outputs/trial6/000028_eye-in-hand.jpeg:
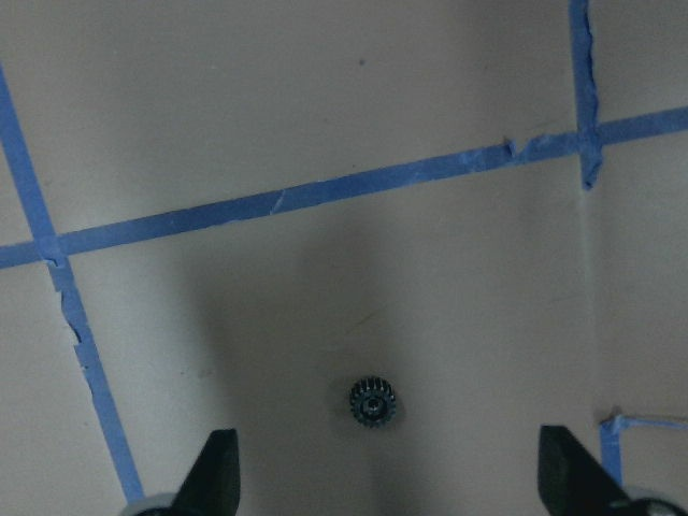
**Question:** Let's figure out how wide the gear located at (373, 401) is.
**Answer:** 2.1 centimetres.

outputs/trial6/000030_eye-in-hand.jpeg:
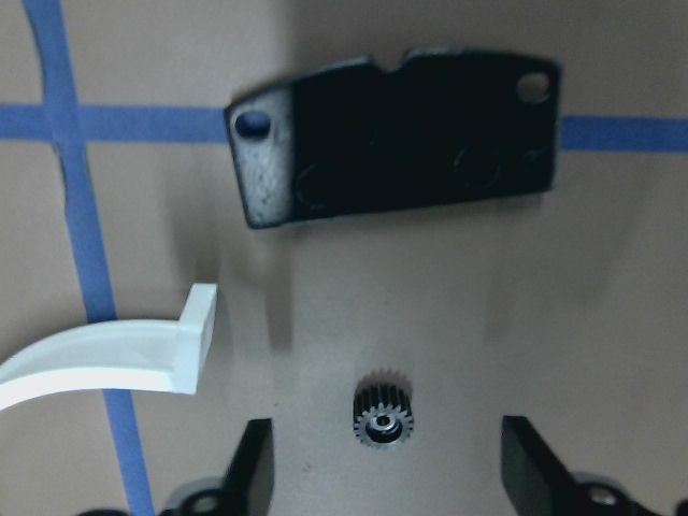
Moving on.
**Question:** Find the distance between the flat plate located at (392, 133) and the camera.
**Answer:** 13.4 centimetres.

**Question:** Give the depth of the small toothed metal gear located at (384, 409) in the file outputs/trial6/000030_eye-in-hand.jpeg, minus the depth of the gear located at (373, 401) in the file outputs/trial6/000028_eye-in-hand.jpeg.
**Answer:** -6.7 centimetres.

